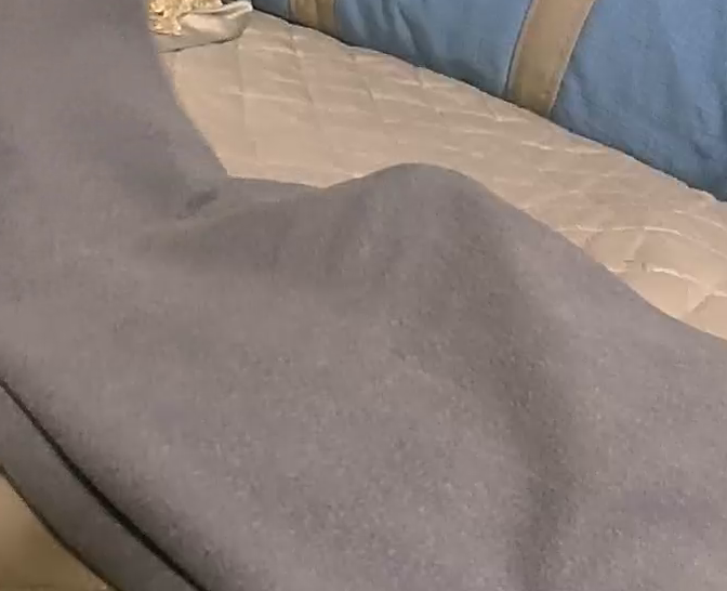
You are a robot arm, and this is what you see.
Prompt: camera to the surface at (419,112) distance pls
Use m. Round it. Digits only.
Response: 0.55

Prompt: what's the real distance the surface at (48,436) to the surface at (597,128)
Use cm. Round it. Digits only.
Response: 49

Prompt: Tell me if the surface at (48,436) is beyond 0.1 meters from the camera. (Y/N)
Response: Y

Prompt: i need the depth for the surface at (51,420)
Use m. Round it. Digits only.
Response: 0.17

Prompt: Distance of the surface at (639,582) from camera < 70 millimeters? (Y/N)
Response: N

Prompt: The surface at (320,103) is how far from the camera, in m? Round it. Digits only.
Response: 0.52

